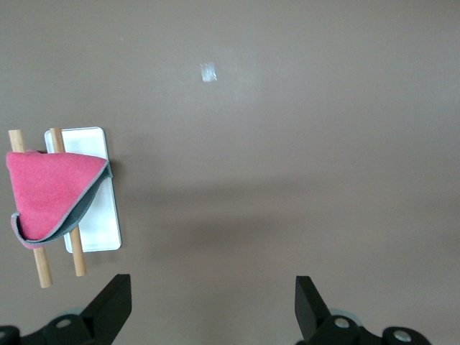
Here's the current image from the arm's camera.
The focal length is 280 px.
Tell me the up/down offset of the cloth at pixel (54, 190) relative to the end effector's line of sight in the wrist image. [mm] 18 mm up.
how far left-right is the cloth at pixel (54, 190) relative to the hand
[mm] 255 mm to the left.
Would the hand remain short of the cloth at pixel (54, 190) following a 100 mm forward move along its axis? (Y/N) Y.
